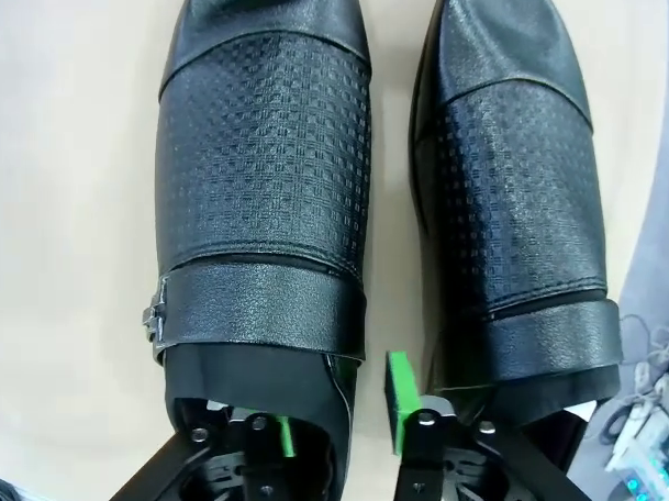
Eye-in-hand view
At what distance from the camera does the outer shoe @ (512, 156) appear in cm? Number only. Answer: 12.5
Camera-to-inner shoe @ (266, 156) range in cm? Number only. Answer: 11.3
Please compare the point at (660, 392) and the point at (113, 252) and say which is nearer to the camera. Answer: point at (113, 252)
Compare the depth of the point at (235, 51) and the point at (151, 394); which is closer to the camera? Answer: point at (235, 51)
Estimate depth: the point at (97, 112). (Unit: cm) Number only. Answer: 16.2
Is the point at (639, 482) at less than 90 cm from the camera? Answer: No.
